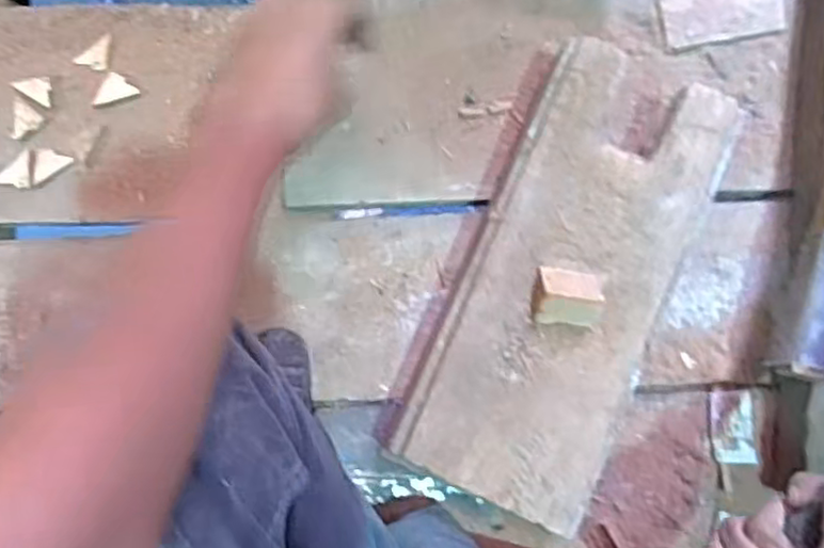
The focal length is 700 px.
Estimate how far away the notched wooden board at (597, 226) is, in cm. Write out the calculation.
Opposite edges: (651, 68), (468, 494)
Actual span ~ 33.4 cm
Span in the image = sqrt((651 - 468)**2 + (494 - 68)**2) = 464 px
Distance = focal length * actual span / span in the image = 700 * 33.4 / 464 = 50.4 cm
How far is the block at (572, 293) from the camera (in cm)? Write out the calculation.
Opposite edges: (531, 297), (605, 297)
Actual span ~ 5.2 cm
Span in the image = 605 - 531 = 74 px
Distance = focal length * actual span / span in the image = 700 * 5.2 / 74 = 49.2 cm
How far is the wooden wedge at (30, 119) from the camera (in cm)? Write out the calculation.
Opposite edges: (19, 97), (19, 141)
Actual span ~ 3.5 cm
Span in the image = 141 - 97 = 44 px
Distance = focal length * actual span / span in the image = 700 * 3.5 / 44 = 55.7 cm
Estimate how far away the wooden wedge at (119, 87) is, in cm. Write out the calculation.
Opposite edges: (95, 93), (140, 93)
Actual span ~ 3.6 cm
Span in the image = 140 - 95 = 45 px
Distance = focal length * actual span / span in the image = 700 * 3.6 / 45 = 56.0 cm
